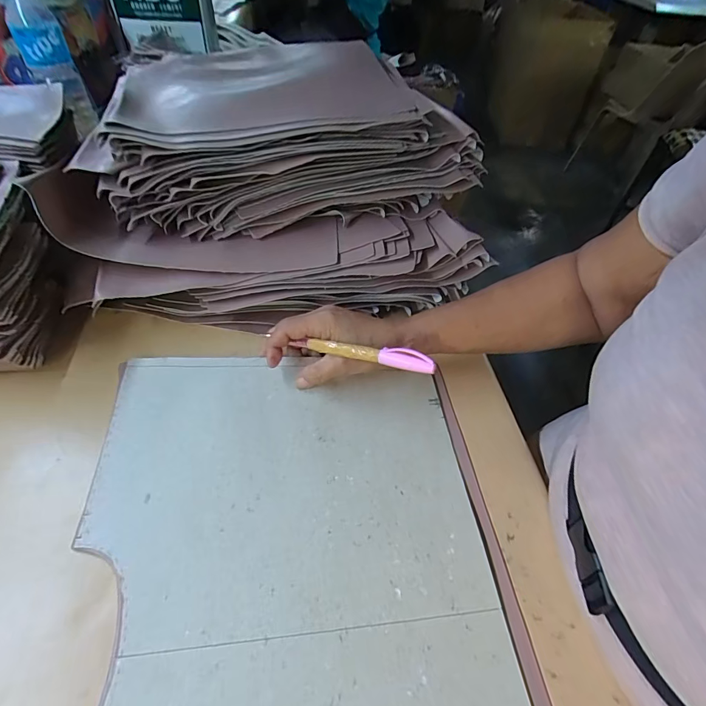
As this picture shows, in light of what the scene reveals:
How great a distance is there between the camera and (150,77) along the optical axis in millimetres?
443

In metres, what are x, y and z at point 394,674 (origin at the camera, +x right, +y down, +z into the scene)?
(0.025, 0.193, 0.241)

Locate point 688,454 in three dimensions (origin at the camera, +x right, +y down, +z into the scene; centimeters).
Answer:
(14.4, 4.4, 17.2)

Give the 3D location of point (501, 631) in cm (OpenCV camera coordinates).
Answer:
(9.5, 17.8, 25.6)

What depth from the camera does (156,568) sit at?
264 millimetres

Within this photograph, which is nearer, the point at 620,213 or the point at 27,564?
the point at 27,564

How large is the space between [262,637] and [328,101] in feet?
1.786

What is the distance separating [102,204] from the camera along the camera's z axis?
37.6 centimetres

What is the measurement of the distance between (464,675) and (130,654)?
19.8 cm

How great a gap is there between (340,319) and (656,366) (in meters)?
0.215

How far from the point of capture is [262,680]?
0.765ft

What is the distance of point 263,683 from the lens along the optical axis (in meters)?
0.232

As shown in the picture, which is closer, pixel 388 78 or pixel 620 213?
pixel 388 78

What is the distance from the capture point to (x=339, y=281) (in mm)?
399

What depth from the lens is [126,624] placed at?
0.800 ft

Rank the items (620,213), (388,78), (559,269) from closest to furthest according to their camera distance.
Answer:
(559,269) < (388,78) < (620,213)

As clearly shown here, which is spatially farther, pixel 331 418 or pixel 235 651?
pixel 331 418

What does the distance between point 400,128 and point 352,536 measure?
383 mm

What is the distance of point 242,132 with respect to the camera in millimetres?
375

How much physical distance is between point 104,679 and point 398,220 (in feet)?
1.470

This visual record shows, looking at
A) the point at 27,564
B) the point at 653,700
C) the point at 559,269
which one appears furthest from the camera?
the point at 559,269

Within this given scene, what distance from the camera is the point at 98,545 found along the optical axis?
271mm

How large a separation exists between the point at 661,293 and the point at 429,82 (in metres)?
1.875
